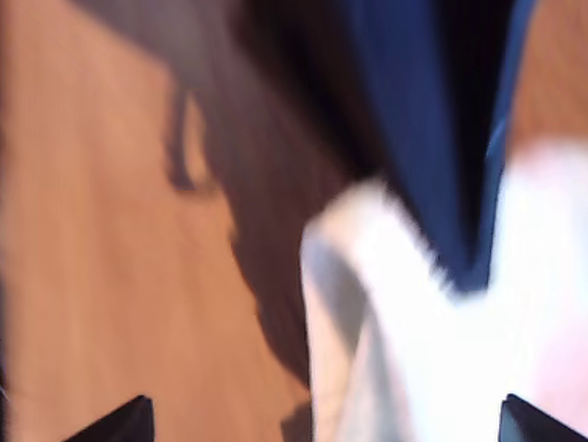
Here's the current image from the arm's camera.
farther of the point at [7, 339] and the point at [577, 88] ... the point at [577, 88]
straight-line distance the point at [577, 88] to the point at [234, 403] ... 25 cm
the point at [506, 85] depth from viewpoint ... 14 cm
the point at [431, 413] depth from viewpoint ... 16 cm
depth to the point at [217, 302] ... 25 cm
